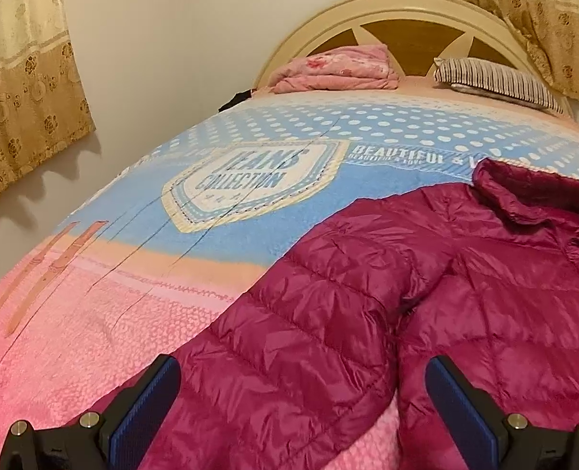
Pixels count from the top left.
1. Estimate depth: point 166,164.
62.8 centimeters
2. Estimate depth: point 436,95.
91.8 centimeters
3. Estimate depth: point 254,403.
16.6 centimeters
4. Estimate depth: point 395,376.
16.9 centimeters
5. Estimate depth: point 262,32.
144.8 centimeters
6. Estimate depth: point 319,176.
43.4 centimeters
